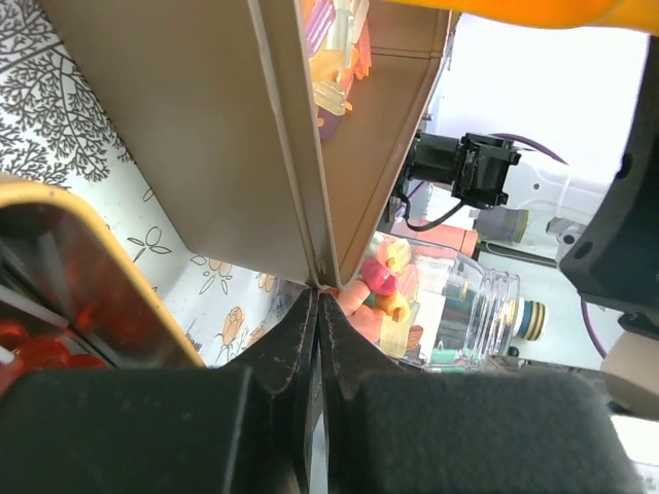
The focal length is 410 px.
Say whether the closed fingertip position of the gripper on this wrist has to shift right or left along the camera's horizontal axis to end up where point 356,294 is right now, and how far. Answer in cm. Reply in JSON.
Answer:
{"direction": "right", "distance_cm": 2.1}

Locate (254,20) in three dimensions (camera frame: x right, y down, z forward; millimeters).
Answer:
(-11, -38, 66)

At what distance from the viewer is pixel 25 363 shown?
0.089 meters

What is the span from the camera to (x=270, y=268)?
0.135 meters

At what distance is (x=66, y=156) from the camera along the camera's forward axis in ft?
0.321

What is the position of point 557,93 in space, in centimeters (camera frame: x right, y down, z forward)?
(41.2, -27.5, 69.7)

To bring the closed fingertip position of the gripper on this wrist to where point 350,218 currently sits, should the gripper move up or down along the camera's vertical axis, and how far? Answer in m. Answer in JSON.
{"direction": "up", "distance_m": 0.032}

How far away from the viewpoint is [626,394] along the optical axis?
4.61 inches

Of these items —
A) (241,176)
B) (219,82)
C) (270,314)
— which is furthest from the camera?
(270,314)

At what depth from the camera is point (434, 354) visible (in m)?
0.229

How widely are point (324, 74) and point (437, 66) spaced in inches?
3.29

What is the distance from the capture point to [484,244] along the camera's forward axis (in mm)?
3082

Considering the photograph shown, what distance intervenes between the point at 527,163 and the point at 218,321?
0.393m

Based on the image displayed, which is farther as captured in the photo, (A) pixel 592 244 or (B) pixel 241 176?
(A) pixel 592 244

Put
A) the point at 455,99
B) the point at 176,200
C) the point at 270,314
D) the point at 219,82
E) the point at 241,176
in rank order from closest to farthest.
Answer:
the point at 219,82 → the point at 241,176 → the point at 176,200 → the point at 270,314 → the point at 455,99

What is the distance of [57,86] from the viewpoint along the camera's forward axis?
92 millimetres

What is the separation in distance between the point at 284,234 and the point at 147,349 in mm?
46

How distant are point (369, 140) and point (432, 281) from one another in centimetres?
8.5

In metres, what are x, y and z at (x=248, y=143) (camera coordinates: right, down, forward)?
(-0.016, -0.024, 0.091)

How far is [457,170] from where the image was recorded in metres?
0.502

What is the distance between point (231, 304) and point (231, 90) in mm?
130

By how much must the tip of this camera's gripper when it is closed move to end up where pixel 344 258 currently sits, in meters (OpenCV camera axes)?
(0.011, -0.015, 0.018)

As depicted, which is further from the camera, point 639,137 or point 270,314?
point 270,314

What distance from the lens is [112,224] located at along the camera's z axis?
0.116m

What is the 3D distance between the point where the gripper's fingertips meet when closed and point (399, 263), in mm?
94

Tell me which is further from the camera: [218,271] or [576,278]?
[218,271]

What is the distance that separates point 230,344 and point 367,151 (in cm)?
12.0
